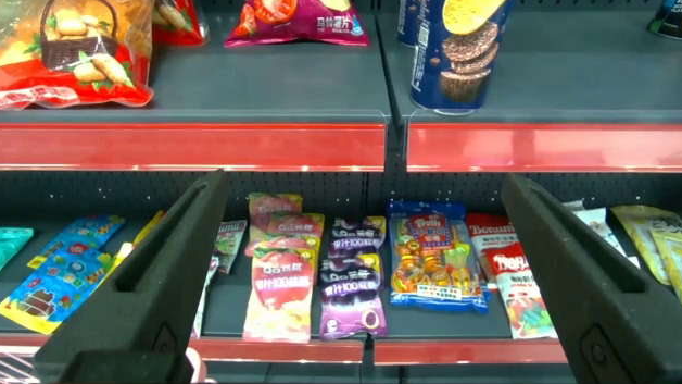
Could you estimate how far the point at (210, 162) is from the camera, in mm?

305 millimeters

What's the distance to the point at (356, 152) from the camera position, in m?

0.30 meters

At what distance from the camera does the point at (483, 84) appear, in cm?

29 centimeters

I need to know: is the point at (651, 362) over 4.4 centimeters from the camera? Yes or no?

yes

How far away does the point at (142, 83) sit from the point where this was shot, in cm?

32 centimeters

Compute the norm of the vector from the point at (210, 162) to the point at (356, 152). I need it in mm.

125 millimeters

